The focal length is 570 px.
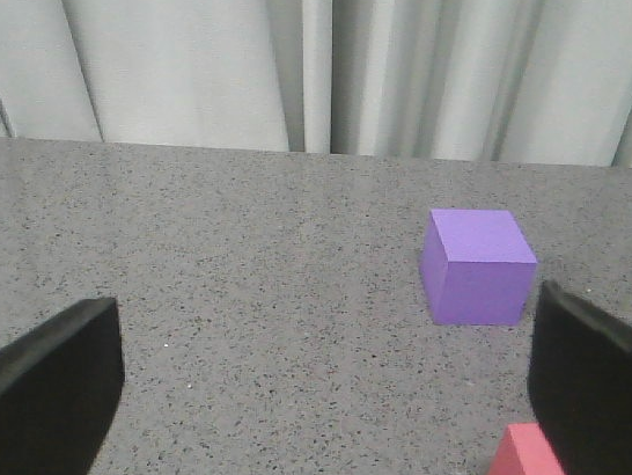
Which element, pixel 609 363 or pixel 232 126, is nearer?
pixel 609 363

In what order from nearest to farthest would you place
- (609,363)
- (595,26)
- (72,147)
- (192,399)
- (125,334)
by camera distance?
(609,363) < (192,399) < (125,334) < (595,26) < (72,147)

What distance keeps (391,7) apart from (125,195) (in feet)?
0.996

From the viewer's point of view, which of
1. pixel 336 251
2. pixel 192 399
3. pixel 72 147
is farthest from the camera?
pixel 72 147

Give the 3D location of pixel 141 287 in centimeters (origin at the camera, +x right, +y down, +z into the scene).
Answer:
(-13.0, 3.7, 43.2)

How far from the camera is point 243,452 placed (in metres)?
0.332

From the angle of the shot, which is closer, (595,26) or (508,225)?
(508,225)

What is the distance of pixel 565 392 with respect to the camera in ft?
0.294

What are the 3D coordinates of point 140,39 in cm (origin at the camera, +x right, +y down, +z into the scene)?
(-16.9, -19.0, 54.1)

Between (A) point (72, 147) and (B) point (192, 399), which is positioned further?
(A) point (72, 147)

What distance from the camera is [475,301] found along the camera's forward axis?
1.316 feet

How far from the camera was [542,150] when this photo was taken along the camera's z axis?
2.029ft

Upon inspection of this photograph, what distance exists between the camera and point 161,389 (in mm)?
362

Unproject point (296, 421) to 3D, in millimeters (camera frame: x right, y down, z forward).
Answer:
(-11, 109, 348)

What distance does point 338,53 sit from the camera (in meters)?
0.578

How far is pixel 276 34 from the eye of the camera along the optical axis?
1.821 feet

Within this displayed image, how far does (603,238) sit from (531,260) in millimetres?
170

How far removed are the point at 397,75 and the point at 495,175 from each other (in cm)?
14.5

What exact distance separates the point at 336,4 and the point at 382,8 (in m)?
0.049

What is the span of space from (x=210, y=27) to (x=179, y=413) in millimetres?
351

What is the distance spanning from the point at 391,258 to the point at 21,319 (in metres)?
0.277

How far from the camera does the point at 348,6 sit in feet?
1.796

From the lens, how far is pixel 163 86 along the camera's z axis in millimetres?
567
